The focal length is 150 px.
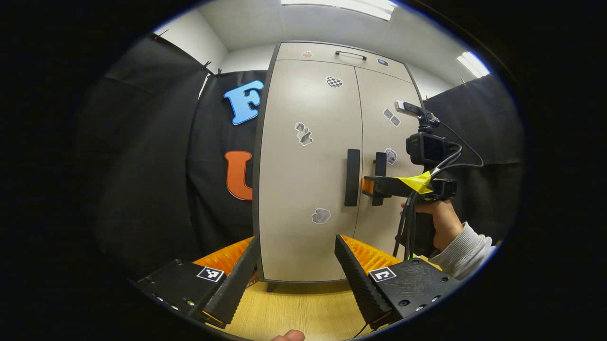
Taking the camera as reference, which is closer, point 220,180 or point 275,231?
point 275,231

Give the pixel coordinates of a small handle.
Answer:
(351, 54)

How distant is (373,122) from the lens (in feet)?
1.121

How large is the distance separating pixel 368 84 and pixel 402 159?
26.5cm

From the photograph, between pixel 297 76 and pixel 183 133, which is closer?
pixel 297 76

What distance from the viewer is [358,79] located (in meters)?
0.338

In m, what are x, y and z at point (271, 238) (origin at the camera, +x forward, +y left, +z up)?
(0.337, 0.077, -0.185)

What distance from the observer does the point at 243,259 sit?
0.303ft

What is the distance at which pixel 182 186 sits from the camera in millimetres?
590

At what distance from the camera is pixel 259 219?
33.4cm

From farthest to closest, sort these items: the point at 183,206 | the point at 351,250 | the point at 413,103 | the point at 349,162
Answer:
the point at 183,206
the point at 413,103
the point at 349,162
the point at 351,250

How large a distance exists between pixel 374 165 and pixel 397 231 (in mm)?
244

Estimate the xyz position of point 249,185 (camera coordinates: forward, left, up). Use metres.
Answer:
(0.706, 0.260, -0.071)

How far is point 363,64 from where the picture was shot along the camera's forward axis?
338mm

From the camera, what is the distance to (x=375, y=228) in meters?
0.350

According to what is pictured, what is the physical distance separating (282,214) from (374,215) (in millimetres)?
233

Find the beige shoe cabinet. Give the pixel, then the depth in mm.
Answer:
[303, 189], 337 mm

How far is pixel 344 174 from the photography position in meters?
0.341

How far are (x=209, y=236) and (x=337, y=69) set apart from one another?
3.416 feet
